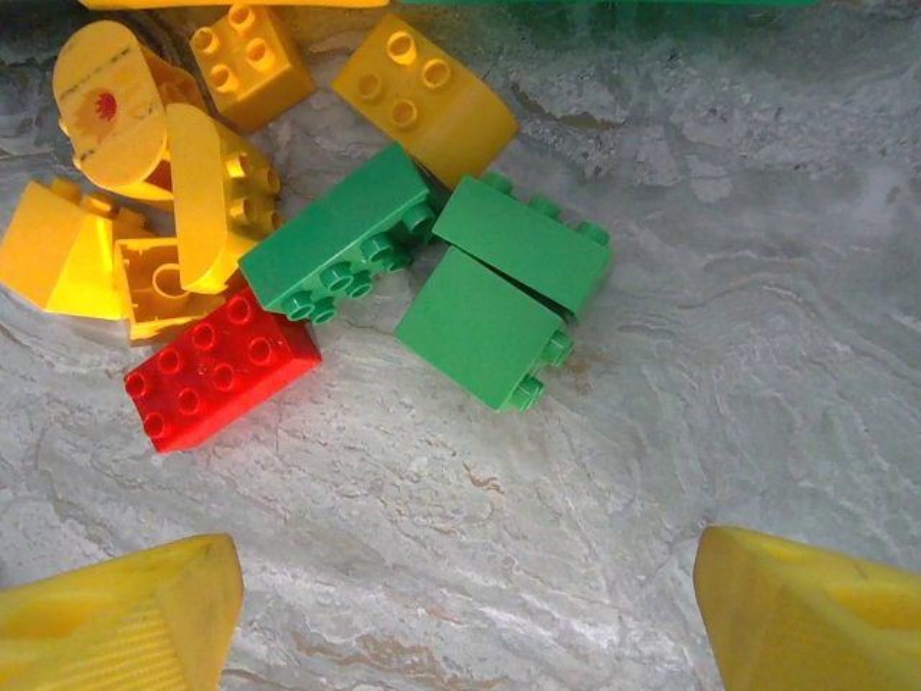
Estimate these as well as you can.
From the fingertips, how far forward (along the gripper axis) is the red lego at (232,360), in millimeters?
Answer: About 100 millimeters.
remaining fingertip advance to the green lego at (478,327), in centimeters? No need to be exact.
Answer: About 8 centimeters.
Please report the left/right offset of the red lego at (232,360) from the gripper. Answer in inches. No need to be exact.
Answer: Left by 3 inches.
